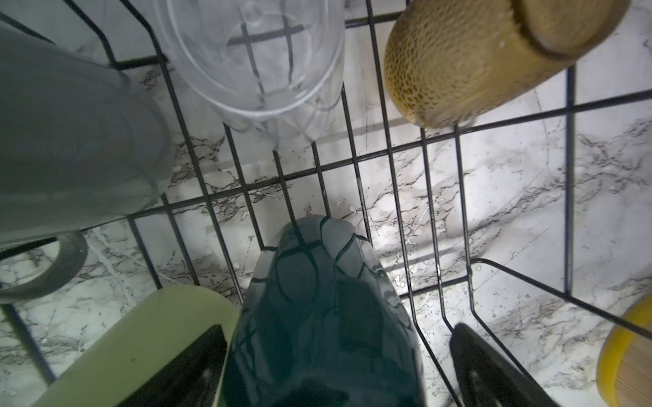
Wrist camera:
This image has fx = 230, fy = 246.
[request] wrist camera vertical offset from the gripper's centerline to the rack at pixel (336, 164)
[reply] 0.038m up
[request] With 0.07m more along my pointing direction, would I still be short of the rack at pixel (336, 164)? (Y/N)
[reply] Y
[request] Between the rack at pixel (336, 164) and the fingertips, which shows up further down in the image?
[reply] the fingertips
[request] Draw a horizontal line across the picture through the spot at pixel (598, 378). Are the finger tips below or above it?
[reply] above
